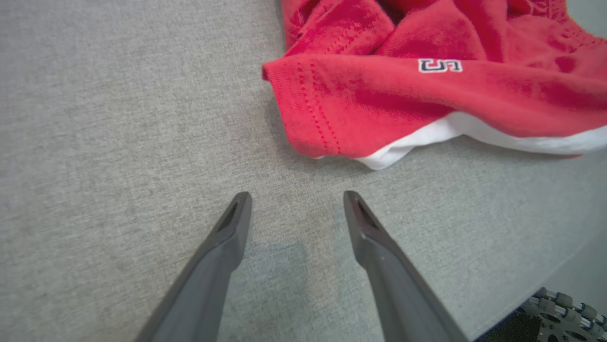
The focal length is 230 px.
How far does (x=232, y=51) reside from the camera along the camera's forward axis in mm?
129

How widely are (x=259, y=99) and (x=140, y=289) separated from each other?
10.4 centimetres

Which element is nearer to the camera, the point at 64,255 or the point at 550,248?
the point at 64,255

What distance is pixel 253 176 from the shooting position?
0.114m

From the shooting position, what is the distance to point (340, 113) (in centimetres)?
10.1

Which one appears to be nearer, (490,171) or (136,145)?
(136,145)

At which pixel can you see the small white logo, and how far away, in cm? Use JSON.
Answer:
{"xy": [440, 65], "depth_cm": 10.8}

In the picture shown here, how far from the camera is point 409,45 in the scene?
0.381 feet

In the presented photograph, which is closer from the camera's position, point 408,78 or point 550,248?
point 408,78

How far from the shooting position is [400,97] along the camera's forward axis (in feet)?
0.331

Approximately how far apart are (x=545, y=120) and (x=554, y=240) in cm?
10.2

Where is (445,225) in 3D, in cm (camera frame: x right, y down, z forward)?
(8.6, 2.7, 14.0)

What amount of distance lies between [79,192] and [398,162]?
0.525 ft

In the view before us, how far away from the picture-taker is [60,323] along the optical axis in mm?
84

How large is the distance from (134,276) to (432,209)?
15.7 centimetres

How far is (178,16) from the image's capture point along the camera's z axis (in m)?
0.129

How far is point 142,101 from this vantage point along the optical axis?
0.363 feet

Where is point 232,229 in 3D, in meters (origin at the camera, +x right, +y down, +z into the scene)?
(-0.025, 0.017, 0.082)
